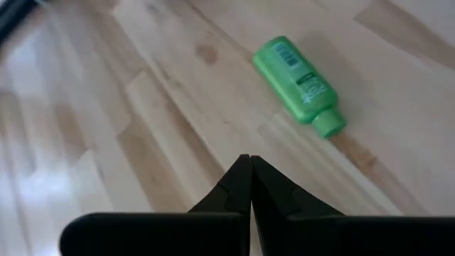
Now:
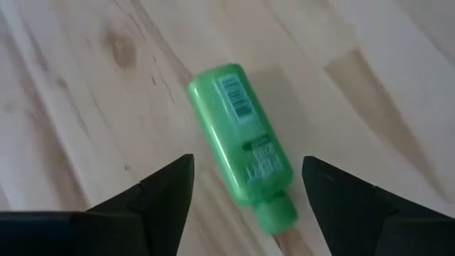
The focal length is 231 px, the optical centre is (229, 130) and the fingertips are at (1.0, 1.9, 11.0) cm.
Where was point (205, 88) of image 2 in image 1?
[264, 55]
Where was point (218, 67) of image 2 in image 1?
[270, 41]
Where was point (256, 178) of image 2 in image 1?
[308, 99]
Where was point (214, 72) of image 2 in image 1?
[268, 45]
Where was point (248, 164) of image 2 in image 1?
[301, 92]
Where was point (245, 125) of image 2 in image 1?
[295, 69]
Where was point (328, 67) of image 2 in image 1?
[357, 16]
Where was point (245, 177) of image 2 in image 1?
[301, 101]
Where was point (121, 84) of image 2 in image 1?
[212, 73]
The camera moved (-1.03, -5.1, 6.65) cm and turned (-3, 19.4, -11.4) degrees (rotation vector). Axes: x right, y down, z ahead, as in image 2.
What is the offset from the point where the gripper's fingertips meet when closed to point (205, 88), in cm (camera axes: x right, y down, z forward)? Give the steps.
In image 1: (264, 55)
Lens distortion: small
Without the rotation = (264, 55) rotated by (3, -19.4, 11.4) degrees = (201, 42)
Parallax in y = 42 - 88 = -46 px
Pixels from centre = 42 - 130 = -88 px
Depth = (focal length · move down - pixels from centre · move ahead) / parallax = (231 · (-5.1) - (-88) · 6.65) / (-46) = (-1178.1 - (-585.2)) / (-46) = -592.9 / (-46) = 12.9 cm
Right of the camera = (x - centre x) · depth / focal length = (205 - 229) · 12.9 / 231 = -1.3 cm
Down from the camera = (y - centre y) · depth / focal length = (88 - 130) · 12.9 / 231 = -2.3 cm
From the fingertips = (right, down, depth) - fingertips = (-1.3, -2.3, 12.9) - (1.0, 1.9, 11.0) = (-2.3, -4.2, 1.9) cm
Is that point where the fingertips would close? no
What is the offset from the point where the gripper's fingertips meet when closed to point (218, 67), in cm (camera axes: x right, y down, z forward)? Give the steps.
In image 1: (270, 41)
Lens distortion: small
Without the rotation = (270, 41) rotated by (3, -19.4, 11.4) degrees = (210, 30)
Parallax in y = 30 - 67 = -37 px
Pixels from centre = 30 - 130 = -100 px
Depth = (focal length · move down - pixels from centre · move ahead) / parallax = (231 · (-5.1) - (-100) · 6.65) / (-37) = (-1178.1 - (-665)) / (-37) = -513.1 / (-37) = 13.9 cm
Right of the camera = (x - centre x) · depth / focal length = (218 - 229) · 13.9 / 231 = -0.7 cm
Down from the camera = (y - centre y) · depth / focal length = (67 - 130) · 13.9 / 231 = -3.8 cm
From the fingertips = (right, down, depth) - fingertips = (-0.7, -3.8, 13.9) - (1.0, 1.9, 11.0) = (-1.7, -5.7, 2.9) cm
Is that point where the fingertips would close? no
